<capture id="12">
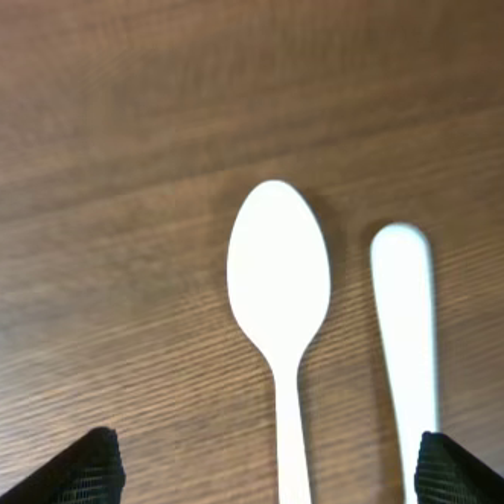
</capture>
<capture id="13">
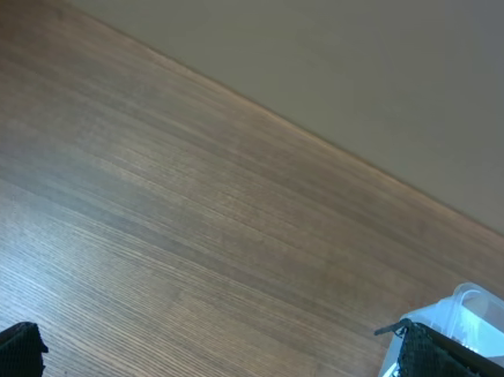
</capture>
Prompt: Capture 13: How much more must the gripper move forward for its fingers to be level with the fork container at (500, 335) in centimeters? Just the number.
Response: 21.6

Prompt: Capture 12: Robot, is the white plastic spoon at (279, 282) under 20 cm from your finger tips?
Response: Yes.

